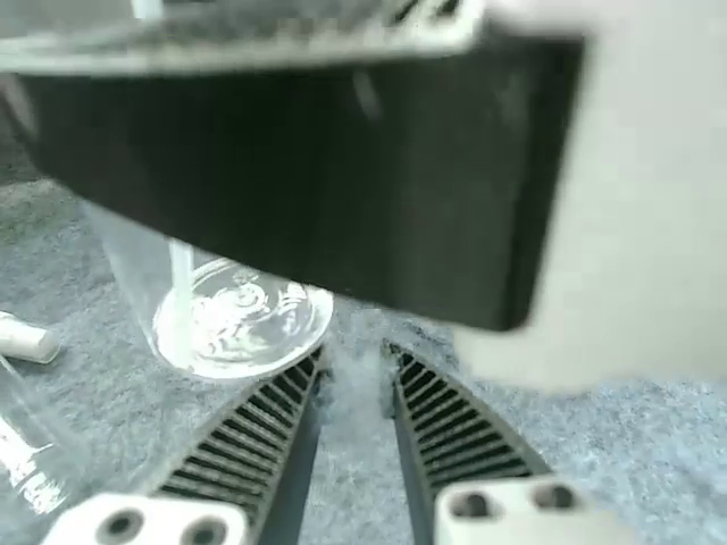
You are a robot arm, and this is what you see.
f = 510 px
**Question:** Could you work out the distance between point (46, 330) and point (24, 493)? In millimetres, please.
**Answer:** ~77 mm

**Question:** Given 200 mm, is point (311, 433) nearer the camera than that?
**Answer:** Yes

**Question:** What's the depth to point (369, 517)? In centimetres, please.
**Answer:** ~21.9 cm

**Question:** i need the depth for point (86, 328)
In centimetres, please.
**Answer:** ~27.4 cm

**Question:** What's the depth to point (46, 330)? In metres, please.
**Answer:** ~0.255 m

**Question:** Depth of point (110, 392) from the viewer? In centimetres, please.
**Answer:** ~25.0 cm

